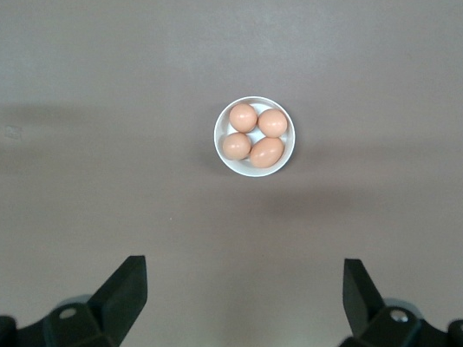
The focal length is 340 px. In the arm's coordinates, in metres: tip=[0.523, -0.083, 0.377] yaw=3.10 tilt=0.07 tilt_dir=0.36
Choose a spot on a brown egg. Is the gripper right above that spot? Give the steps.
Brown egg: pixel (266, 152)
Going straight down, the gripper lands at: (276, 150)
Offset right in the picture ≈ -0.014 m
Offset up in the picture ≈ -0.002 m
Picture right, in the arm's axes = (cos(yaw), sin(yaw)) = (cos(3.10), sin(3.10)) = (-0.999, 0.042)
Picture up, in the arm's axes = (-sin(yaw), cos(yaw)) = (-0.042, -0.999)
Move = offset right × picture right + offset up × picture up = -0.014 × (-0.999, 0.042) + (-0.002) × (-0.042, -0.999) = (0.014, 0.001) m
Target = tip + move = (0.523, -0.083) + (0.014, 0.001) = (0.537, -0.082) m
Length of the move = √(0.014² + 0.001²) = 0.014 m
Lined up (within 0.02 m)? 0.014 < 0.02, so yes
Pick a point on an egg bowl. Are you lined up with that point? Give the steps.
Egg bowl: pixel (261, 104)
Going straight down, the gripper lands at: (276, 150)
Offset right in the picture ≈ -0.023 m
Offset up in the picture ≈ 0.067 m
Picture right, in the arm's axes = (cos(yaw), sin(yaw)) = (cos(3.10), sin(3.10)) = (-0.999, 0.042)
Picture up, in the arm's axes = (-sin(yaw), cos(yaw)) = (-0.042, -0.999)
Move = offset right × picture right + offset up × picture up = -0.023 × (-0.999, 0.042) + 0.067 × (-0.042, -0.999) = (0.020, -0.068) m
Target = tip + move = (0.523, -0.083) + (0.020, -0.068) = (0.543, -0.151) m
Length of the move = √(0.020² + (-0.068)²) = 0.071 m
Lined up (within 0.02 m)? 0.071 ≥ 0.02, so no
